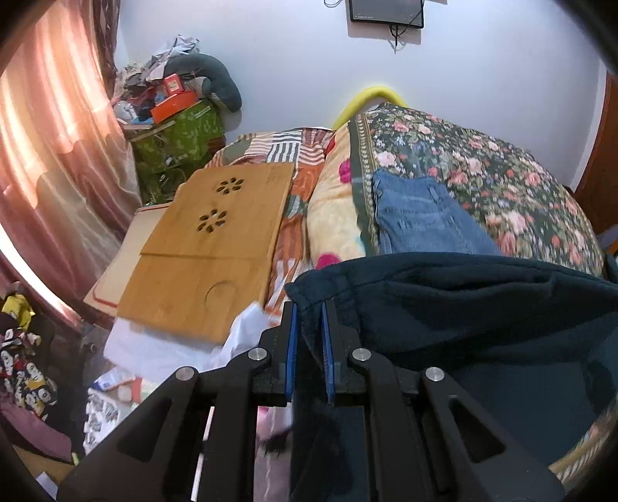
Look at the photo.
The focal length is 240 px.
[request] what depth is the point at (272, 236) at
Use inches. Tell me briefly.
[reply] Approximately 18.5 inches.
[request] Next: the point at (217, 363) or the point at (305, 171), which is closer to the camera? Answer in a sentence.
[reply] That's the point at (217, 363).
[request] Compared with the point at (271, 215), is the point at (343, 115) closer to the camera? Reply YES or NO.
[reply] NO
[request] Could you estimate how far the point at (152, 348) is from the camera (inches)? Tell me briefly.
[reply] Looks like 15.7 inches.
[request] Report the depth value at the point at (120, 319). Use inches. Tell me briefly.
[reply] Looks like 17.8 inches.
[request] how far is it the point at (272, 236) to the point at (152, 348)
Use inches. Tell me briefly.
[reply] Best guess: 14.4 inches.
